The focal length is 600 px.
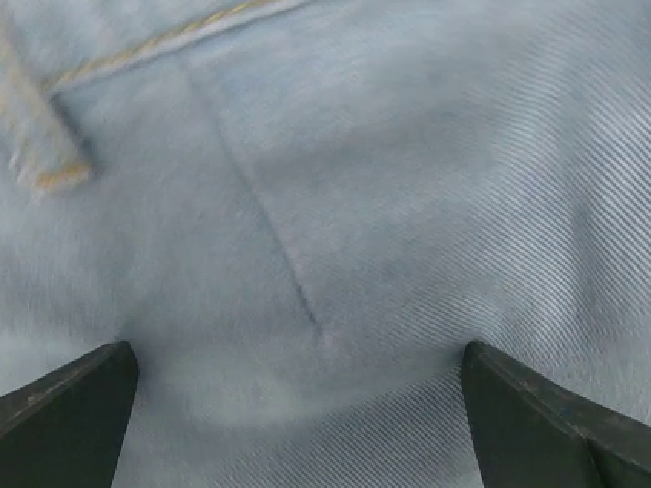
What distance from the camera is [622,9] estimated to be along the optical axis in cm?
12.3

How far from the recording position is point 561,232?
13.5 cm

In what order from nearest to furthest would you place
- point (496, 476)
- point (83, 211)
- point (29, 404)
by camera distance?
1. point (29, 404)
2. point (496, 476)
3. point (83, 211)

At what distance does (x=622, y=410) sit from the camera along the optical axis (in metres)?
0.143

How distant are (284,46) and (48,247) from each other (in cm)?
7.5

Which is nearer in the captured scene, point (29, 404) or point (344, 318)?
point (29, 404)

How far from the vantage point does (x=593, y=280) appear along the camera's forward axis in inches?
5.39

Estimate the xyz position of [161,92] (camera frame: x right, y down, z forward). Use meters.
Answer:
(-0.037, -0.034, 0.136)

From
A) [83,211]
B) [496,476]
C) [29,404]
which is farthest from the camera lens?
[83,211]

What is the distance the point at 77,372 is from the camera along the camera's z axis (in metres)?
0.120

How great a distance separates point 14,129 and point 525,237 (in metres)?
0.120

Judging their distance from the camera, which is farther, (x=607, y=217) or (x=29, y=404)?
(x=607, y=217)

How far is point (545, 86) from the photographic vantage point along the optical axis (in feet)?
0.423

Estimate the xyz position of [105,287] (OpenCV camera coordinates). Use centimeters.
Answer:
(-5.5, 1.1, 14.8)

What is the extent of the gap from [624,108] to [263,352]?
0.097 metres

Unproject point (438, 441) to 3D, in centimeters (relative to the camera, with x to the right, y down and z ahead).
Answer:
(2.8, 5.0, 14.8)

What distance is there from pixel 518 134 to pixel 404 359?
0.190ft

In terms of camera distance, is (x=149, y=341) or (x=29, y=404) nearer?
(x=29, y=404)

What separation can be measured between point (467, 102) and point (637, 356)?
2.83 inches

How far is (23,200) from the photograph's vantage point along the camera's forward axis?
0.145 meters

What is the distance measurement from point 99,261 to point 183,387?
1.50 inches

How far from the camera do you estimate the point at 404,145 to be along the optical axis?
13.4cm

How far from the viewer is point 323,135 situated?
13.3cm
